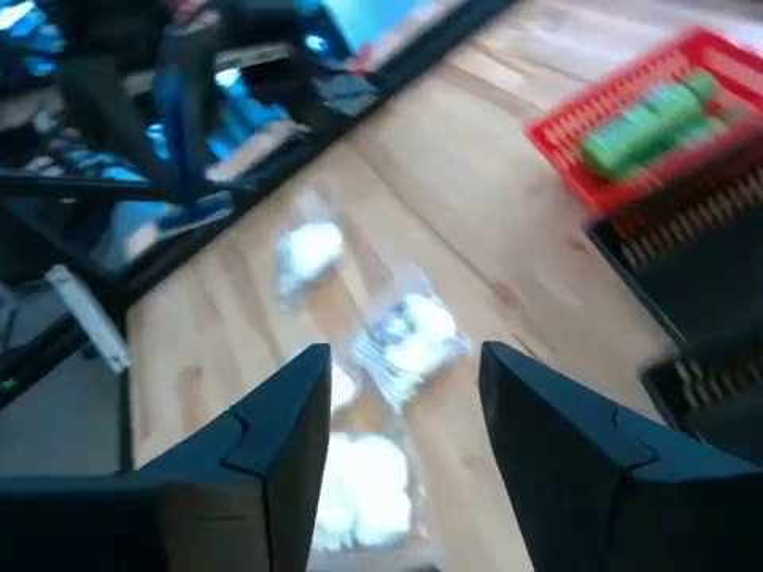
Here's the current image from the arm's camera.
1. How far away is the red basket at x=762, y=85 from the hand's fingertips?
39.0 centimetres
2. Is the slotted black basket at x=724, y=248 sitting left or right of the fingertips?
right
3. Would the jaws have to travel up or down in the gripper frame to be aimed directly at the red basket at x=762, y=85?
up
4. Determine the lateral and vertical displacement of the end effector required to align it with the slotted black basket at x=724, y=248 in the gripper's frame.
right 22.6 centimetres, down 4.3 centimetres
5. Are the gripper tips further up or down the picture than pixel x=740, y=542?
up
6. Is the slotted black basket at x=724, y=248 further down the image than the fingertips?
no
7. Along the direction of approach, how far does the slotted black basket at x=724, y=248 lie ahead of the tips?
23.3 centimetres
